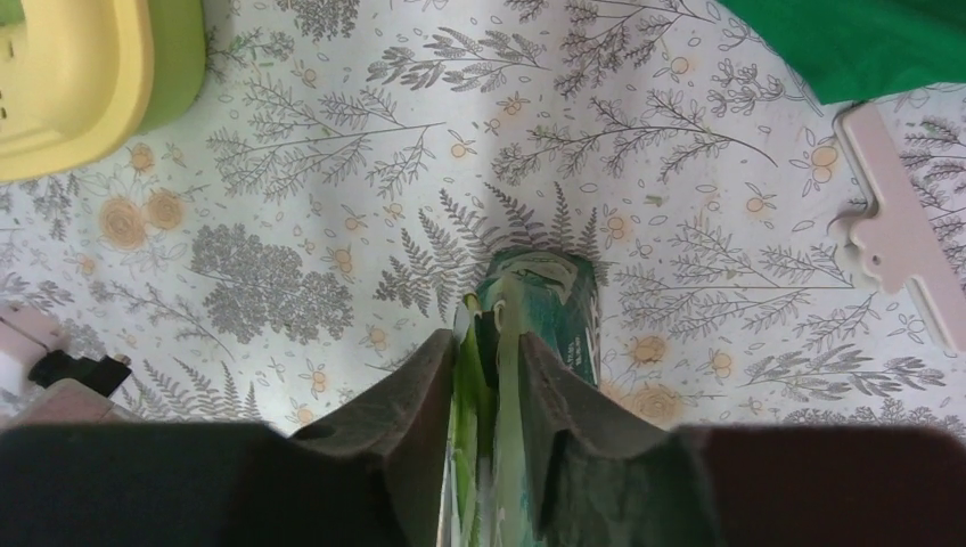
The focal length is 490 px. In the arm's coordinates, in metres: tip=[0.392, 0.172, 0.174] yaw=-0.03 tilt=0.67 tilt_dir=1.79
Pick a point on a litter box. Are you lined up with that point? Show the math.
Litter box: at (101, 57)
Going straight down, the gripper lands at: (485, 339)
Gap right in the picture ≈ -0.201 m
Gap up in the picture ≈ 0.104 m
Picture right, in the arm's axes = (cos(yaw), sin(yaw)) = (cos(-0.03), sin(-0.03)) = (1.000, -0.030)
Picture up, in the arm's axes = (-sin(yaw), cos(yaw)) = (0.030, 1.000)
Move = gap right × picture right + gap up × picture up = -0.201 × (1.000, -0.030) + 0.104 × (0.030, 1.000) = (-0.198, 0.110) m
Goal = tip + move = (0.392, 0.172) + (-0.198, 0.110) = (0.194, 0.282) m
Distance to move = √((-0.198)² + 0.110²) = 0.227 m
Lined up (within 0.02 m)? 0.227 ≥ 0.02, so no
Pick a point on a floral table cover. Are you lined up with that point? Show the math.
Floral table cover: at (410, 136)
Going straight down, the gripper lands at: (485, 339)
Gap right in the picture ≈ -0.081 m
Gap up in the picture ≈ 0.070 m
Picture right, in the arm's axes = (cos(yaw), sin(yaw)) = (cos(-0.03), sin(-0.03)) = (1.000, -0.030)
Picture up, in the arm's axes = (-sin(yaw), cos(yaw)) = (0.030, 1.000)
Move = gap right × picture right + gap up × picture up = -0.081 × (1.000, -0.030) + 0.070 × (0.030, 1.000) = (-0.079, 0.072) m
Goal = tip + move = (0.392, 0.172) + (-0.079, 0.072) = (0.313, 0.244) m
Distance to move = √((-0.079)² + 0.072²) = 0.107 m
Lined up (within 0.02 m)? 0.107 ≥ 0.02, so no
